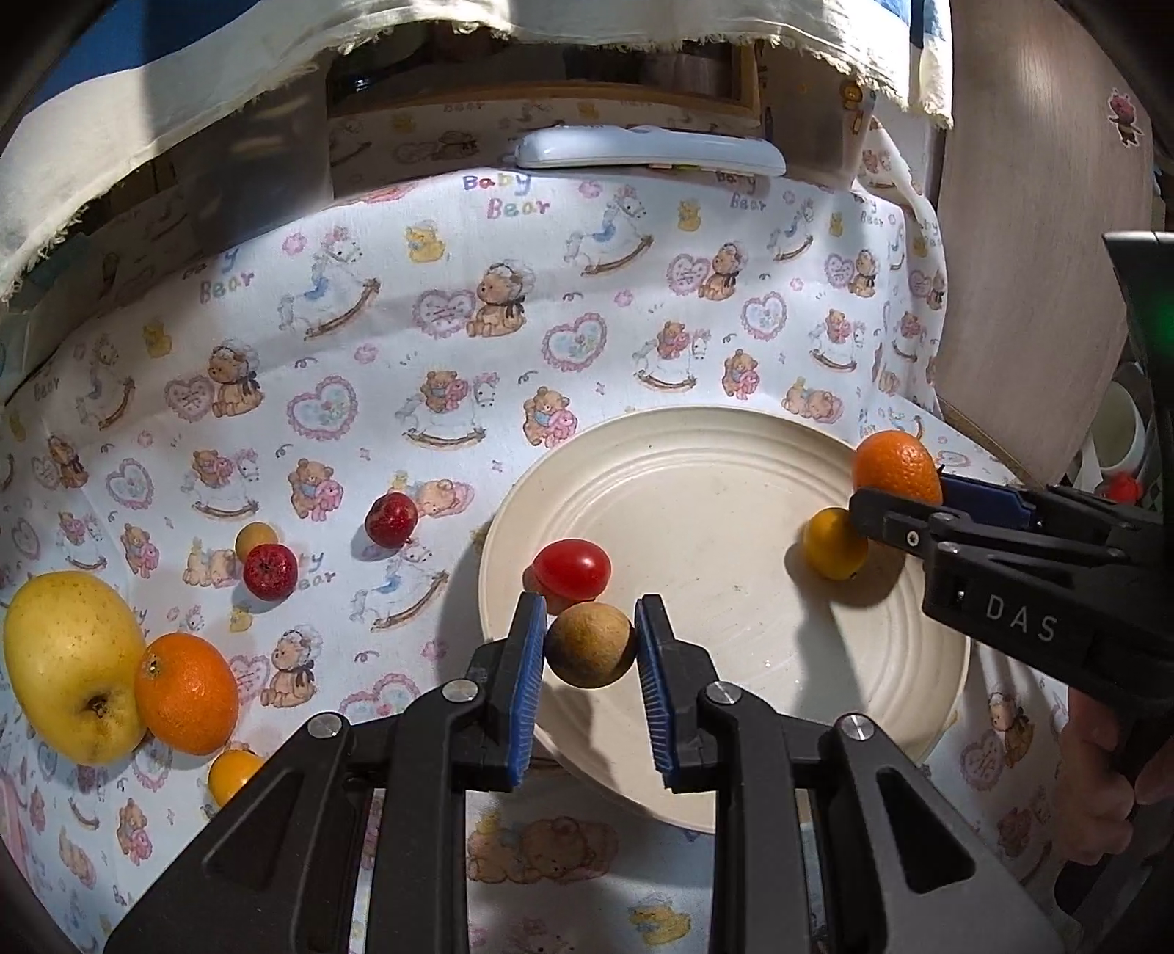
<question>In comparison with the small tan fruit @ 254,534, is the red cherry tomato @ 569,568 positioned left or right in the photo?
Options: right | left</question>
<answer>right</answer>
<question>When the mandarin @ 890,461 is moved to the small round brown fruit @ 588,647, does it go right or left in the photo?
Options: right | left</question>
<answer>left</answer>
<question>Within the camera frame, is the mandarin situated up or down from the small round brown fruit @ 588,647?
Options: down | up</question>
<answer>up</answer>
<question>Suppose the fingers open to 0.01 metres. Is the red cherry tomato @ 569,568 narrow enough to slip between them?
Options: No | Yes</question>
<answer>No</answer>
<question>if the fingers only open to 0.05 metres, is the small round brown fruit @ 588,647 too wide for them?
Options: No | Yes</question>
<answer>No</answer>
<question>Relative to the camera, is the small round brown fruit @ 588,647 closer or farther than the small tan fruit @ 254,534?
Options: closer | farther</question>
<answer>closer</answer>
